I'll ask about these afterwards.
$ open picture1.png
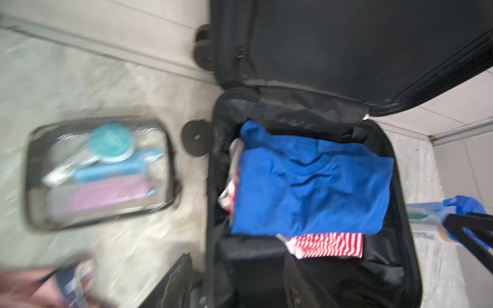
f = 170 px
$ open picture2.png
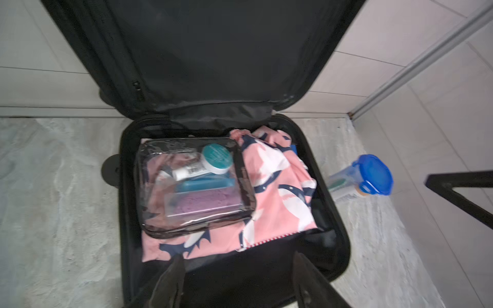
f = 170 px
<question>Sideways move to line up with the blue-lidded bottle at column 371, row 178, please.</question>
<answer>27.9 cm right</answer>
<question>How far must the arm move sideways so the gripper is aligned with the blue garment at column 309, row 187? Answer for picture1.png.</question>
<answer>13.1 cm right</answer>
